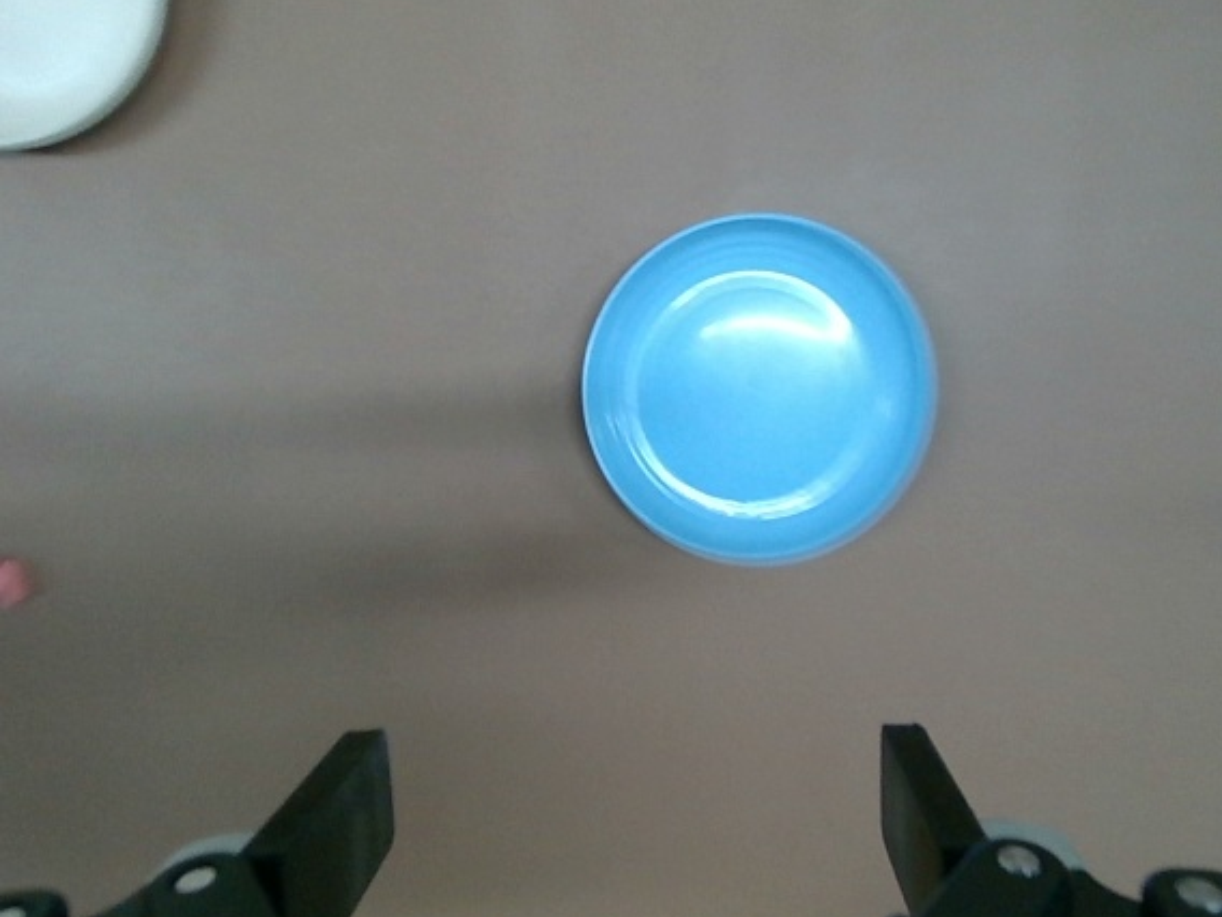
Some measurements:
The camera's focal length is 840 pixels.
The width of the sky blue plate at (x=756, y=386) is 20.1 cm.
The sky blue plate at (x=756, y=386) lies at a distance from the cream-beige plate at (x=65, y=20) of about 43.4 cm.
